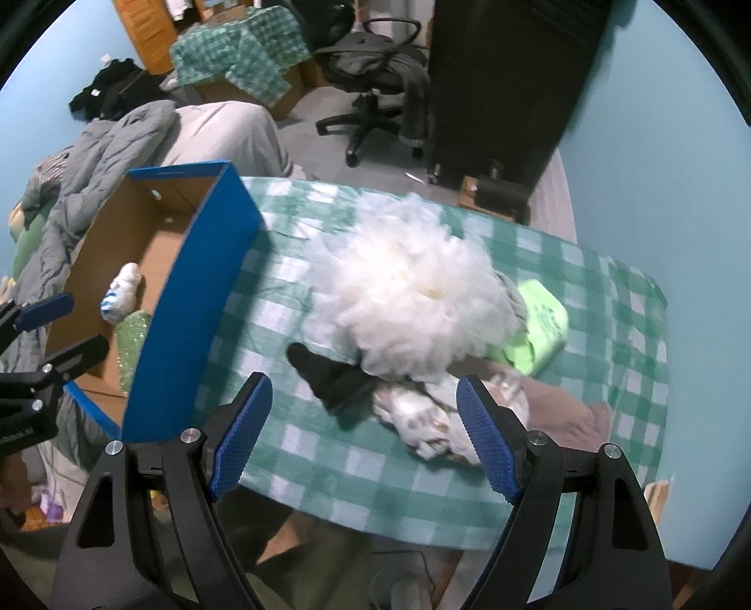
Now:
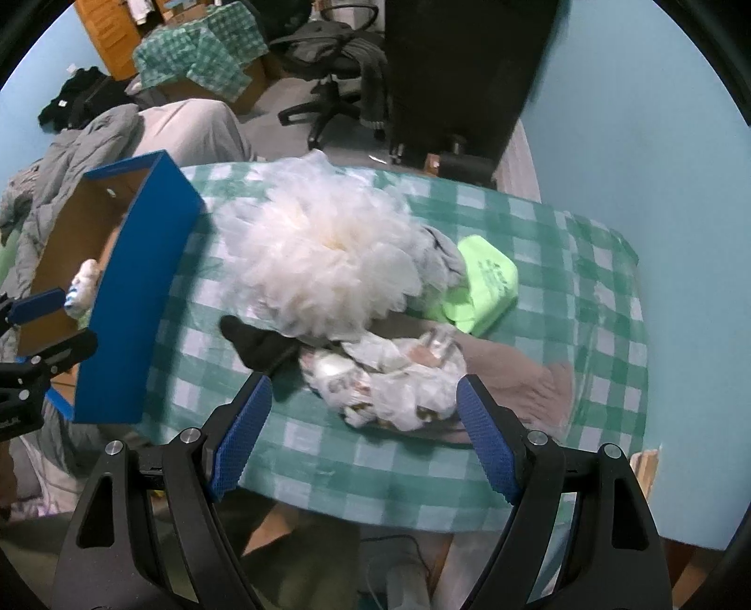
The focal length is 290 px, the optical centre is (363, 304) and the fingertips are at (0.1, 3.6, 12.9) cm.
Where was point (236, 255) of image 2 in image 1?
[327, 292]
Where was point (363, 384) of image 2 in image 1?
[440, 421]
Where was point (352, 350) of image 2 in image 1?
[434, 391]
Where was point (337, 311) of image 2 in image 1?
[428, 357]
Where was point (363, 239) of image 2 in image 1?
[459, 291]
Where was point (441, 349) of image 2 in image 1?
[510, 392]
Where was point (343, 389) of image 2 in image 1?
[421, 426]
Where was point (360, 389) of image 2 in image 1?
[438, 426]
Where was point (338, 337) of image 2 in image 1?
[423, 378]
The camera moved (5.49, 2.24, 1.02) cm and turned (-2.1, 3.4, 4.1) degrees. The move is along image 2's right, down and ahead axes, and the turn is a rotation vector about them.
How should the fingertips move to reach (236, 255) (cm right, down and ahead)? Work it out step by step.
Same point in image 1: (327, 292)
Lens distortion: too large to triangulate
Depth by eye ≈ 20.1 cm
Right of the camera ≈ -9.5 cm
Down from the camera ≈ -3.7 cm
From the fingertips = (right, down, depth) - fingertips = (-9.5, -3.7, 20.1) - (0.1, 3.6, 12.9) = (-9.6, -7.3, 7.2) cm
Would closing now pinch that exact spot? no
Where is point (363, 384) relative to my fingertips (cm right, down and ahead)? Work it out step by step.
Same point in image 1: (440, 421)
Lens distortion: too large to triangulate
Depth by eye ≈ 20.8 cm
Right of the camera ≈ 0.0 cm
Down from the camera ≈ 5.9 cm
From the fingertips = (right, down, depth) - fingertips = (0.0, 5.9, 20.8) - (0.1, 3.6, 12.9) = (-0.1, 2.3, 7.9) cm
Would closing now pinch that exact spot? no
